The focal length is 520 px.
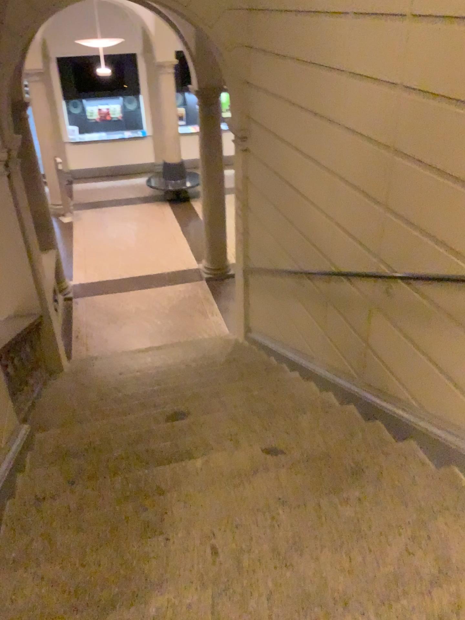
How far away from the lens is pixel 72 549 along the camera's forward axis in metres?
2.24

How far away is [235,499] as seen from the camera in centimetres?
247

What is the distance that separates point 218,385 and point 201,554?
2.45m

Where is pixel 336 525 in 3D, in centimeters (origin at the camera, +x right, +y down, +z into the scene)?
(44, 93, 216)

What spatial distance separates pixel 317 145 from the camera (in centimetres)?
351

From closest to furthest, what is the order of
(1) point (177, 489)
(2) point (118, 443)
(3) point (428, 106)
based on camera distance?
(3) point (428, 106), (1) point (177, 489), (2) point (118, 443)

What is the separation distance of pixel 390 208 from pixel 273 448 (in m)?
1.49

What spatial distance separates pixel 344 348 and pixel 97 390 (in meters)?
2.32

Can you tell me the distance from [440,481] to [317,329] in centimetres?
177

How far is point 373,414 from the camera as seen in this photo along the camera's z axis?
3277 mm

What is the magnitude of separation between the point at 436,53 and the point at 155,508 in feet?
7.90

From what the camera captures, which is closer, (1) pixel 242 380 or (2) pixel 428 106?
(2) pixel 428 106

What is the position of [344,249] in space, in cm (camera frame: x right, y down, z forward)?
(74, -35, 340)

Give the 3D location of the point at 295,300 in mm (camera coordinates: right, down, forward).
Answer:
(548, -25, 4438)

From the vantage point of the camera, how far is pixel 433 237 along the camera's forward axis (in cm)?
243

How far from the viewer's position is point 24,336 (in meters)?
4.70

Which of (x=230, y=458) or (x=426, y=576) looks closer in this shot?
(x=426, y=576)

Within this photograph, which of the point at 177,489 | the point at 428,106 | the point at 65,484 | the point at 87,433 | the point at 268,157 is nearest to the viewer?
the point at 428,106

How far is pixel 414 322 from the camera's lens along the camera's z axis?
2.72 meters

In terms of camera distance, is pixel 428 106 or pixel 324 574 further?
pixel 428 106

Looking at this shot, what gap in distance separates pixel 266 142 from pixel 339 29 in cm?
163

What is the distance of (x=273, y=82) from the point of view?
4.14m

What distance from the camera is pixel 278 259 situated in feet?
15.4
